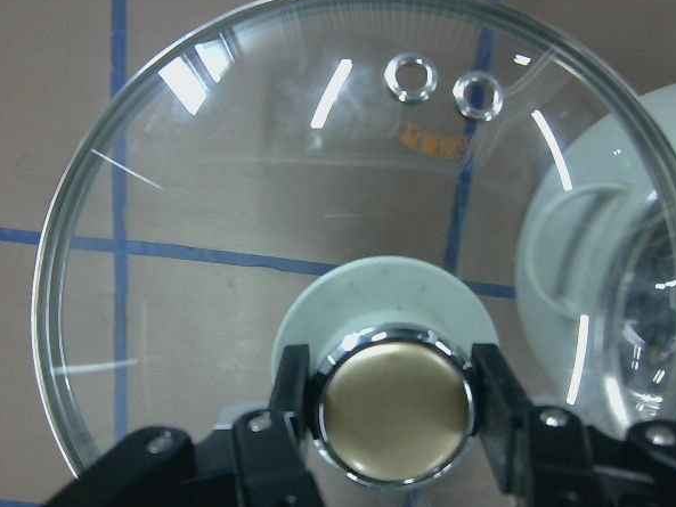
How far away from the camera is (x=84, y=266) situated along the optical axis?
40.9 cm

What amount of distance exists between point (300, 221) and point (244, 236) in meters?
0.043

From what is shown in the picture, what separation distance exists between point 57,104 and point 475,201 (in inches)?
11.86

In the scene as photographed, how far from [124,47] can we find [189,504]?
34.6cm

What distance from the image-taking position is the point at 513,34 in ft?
0.575

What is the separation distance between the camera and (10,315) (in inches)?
16.34

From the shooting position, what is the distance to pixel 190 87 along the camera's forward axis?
0.640 feet

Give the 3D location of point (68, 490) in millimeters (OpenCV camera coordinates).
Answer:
(-45, 40, 91)

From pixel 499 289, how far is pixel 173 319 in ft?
0.819

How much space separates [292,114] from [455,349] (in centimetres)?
26.4

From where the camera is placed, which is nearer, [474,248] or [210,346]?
[474,248]

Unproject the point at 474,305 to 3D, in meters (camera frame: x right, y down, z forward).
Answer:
(0.041, 0.016, 0.160)

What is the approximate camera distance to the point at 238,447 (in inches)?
4.01

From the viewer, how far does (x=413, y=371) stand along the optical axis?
0.139m

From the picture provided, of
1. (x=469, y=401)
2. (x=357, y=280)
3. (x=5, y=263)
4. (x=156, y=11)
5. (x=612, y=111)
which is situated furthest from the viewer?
(x=5, y=263)

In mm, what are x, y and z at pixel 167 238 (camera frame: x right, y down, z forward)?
(-127, -11, 401)

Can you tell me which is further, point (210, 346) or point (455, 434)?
point (210, 346)

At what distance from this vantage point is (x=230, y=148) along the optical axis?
38.3 centimetres

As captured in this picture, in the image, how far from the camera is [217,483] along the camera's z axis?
3.99 inches

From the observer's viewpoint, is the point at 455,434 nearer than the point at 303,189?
Yes

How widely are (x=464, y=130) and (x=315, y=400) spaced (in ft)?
0.783

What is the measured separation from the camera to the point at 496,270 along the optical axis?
396 millimetres

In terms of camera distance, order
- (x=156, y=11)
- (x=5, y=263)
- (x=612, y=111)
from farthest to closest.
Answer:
(x=5, y=263) → (x=156, y=11) → (x=612, y=111)
